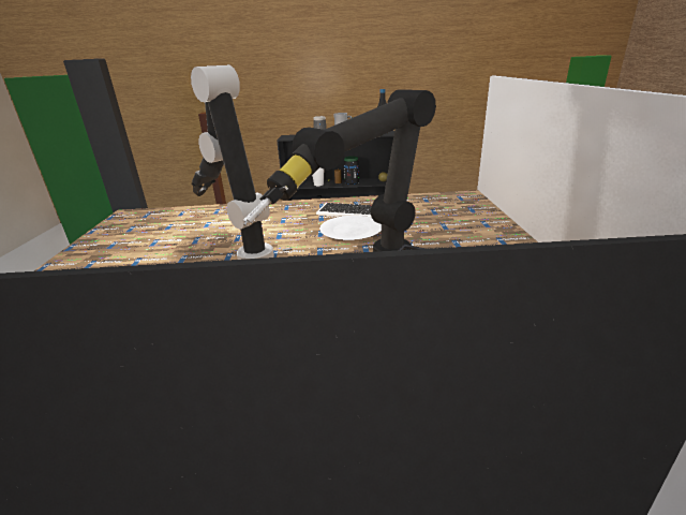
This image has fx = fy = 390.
The keyboard @ (344,209) is how far from the spot at (247,180), in feet?
1.9
How far back from the lens is the keyboard @ (344,209), in feet?
5.7
Estimate how far from the lens the spot at (342,194) is. I need it in feet.
8.1
how far apart the spot at (342,194) and the spot at (339,218)
I need it in feet.
2.8
